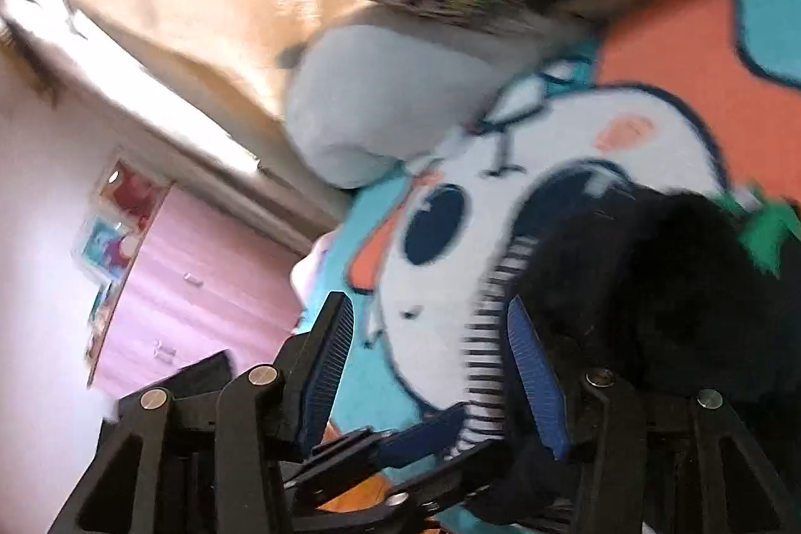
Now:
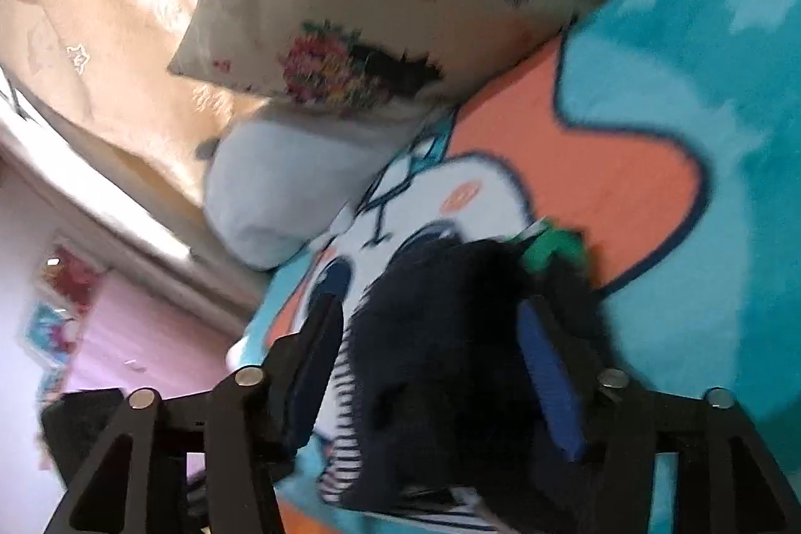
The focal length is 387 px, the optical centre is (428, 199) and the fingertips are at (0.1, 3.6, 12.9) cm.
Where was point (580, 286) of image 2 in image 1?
out of view
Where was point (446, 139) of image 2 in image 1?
[593, 64]
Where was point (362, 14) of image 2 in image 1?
out of view
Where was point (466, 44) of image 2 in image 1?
out of view
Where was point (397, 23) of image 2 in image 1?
out of view
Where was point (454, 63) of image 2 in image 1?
out of view
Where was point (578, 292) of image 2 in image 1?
out of view
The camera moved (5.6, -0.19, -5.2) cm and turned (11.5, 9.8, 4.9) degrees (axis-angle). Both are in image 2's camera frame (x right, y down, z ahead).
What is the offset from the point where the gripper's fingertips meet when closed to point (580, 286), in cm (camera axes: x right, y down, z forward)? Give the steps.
In image 1: out of view, so can't triangulate
Depth by eye ~ 14.8 cm
Right of the camera ~ 6.3 cm
Down from the camera ~ 3.6 cm
Offset = (right, down, depth) - fingertips = (6.3, 3.6, 14.8) - (0.1, 3.6, 12.9) = (6.2, 0.0, 1.9) cm
If I closed now, would that point be between the fingertips? no
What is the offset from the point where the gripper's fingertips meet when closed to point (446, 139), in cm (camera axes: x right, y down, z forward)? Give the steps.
In image 1: (593, 64)
Lens distortion: too large to triangulate
Depth by eye ~ 36.9 cm
Right of the camera = (x - centre x) * depth / focal length = (446 - 428) * 36.9 / 387 = 1.7 cm
Down from the camera = (y - centre y) * depth / focal length = (139 - 199) * 36.9 / 387 = -5.7 cm
Offset = (right, down, depth) - fingertips = (1.7, -5.7, 36.9) - (0.1, 3.6, 12.9) = (1.6, -9.3, 24.0) cm
If I closed now, would that point be between the fingertips? no
